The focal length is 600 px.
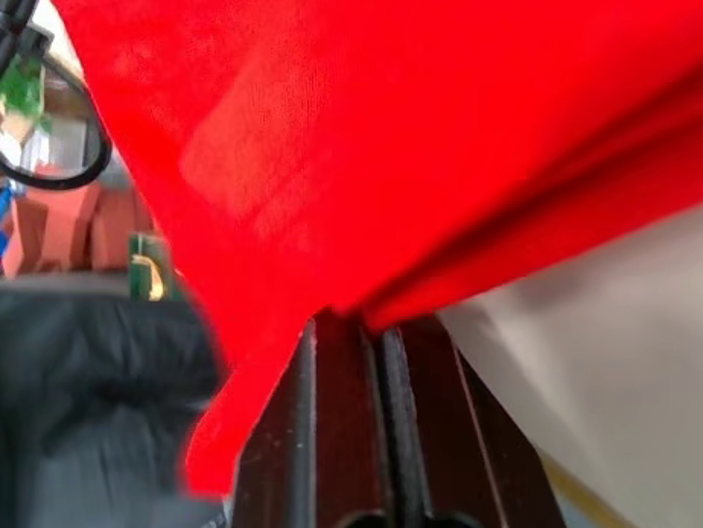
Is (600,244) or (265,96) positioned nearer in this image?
(600,244)

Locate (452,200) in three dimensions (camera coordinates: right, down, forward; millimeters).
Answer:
(12, -8, 73)

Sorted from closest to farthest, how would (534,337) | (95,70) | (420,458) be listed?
(420,458) → (534,337) → (95,70)

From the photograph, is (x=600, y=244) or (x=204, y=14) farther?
(x=204, y=14)

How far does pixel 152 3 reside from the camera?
0.131 meters

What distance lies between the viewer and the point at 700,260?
7.7 cm

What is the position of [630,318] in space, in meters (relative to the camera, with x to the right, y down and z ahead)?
(0.039, 0.008, 0.085)

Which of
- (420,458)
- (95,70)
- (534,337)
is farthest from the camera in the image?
(95,70)

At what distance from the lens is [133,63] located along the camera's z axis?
139mm

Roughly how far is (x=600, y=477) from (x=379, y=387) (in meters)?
0.043

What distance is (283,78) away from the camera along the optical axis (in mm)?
95

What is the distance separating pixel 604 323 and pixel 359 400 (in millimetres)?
41

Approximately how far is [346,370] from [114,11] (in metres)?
0.116

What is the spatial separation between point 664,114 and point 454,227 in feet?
0.088

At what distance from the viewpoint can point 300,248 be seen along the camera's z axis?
9.0cm

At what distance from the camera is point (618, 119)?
6.7cm

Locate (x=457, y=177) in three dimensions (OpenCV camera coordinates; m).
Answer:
(0.013, -0.011, 0.073)

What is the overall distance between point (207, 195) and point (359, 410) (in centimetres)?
6.4

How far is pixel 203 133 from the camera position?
116 mm

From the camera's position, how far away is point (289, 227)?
93 millimetres

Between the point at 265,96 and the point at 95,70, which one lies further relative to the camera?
the point at 95,70

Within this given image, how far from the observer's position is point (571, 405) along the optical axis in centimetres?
9.1

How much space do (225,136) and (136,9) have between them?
0.053m
